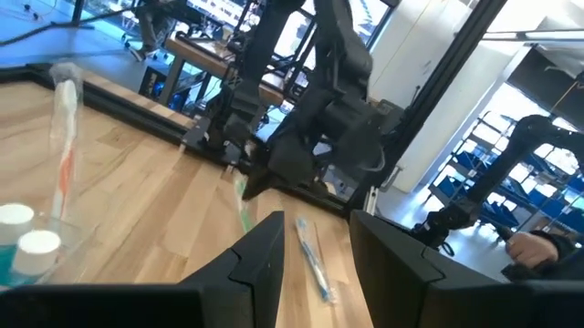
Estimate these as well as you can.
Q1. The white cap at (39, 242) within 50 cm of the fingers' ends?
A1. yes

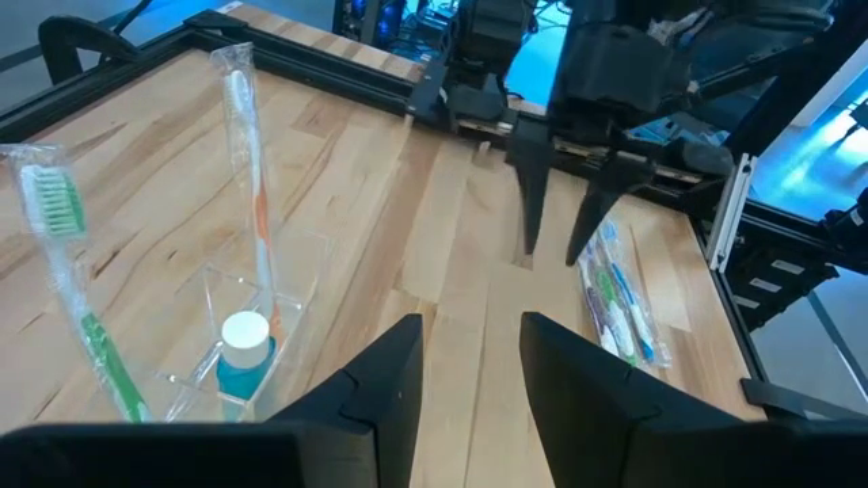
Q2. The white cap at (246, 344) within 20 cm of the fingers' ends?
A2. yes

